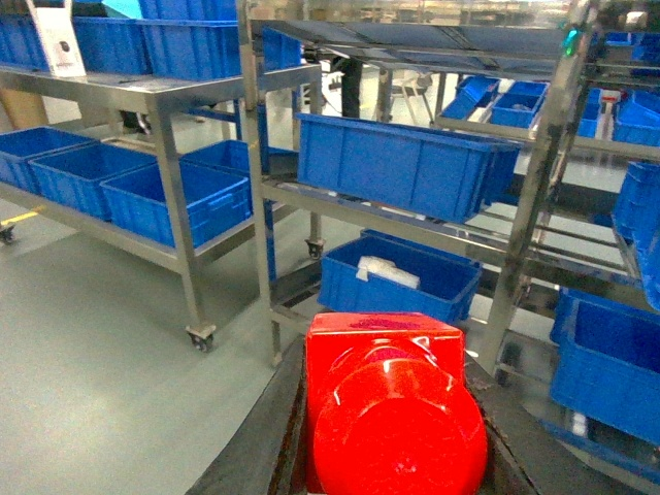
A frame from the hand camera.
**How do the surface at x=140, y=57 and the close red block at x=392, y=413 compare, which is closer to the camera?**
The close red block at x=392, y=413.

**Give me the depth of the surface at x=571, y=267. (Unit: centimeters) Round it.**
Roughly 77 centimeters.

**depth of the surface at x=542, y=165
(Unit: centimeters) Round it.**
Roughly 71 centimeters.

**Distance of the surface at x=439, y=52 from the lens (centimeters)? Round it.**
Roughly 96 centimeters.

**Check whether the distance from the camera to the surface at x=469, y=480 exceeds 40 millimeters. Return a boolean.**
True

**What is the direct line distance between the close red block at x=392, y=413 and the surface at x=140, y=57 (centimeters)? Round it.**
Roughly 167 centimeters.

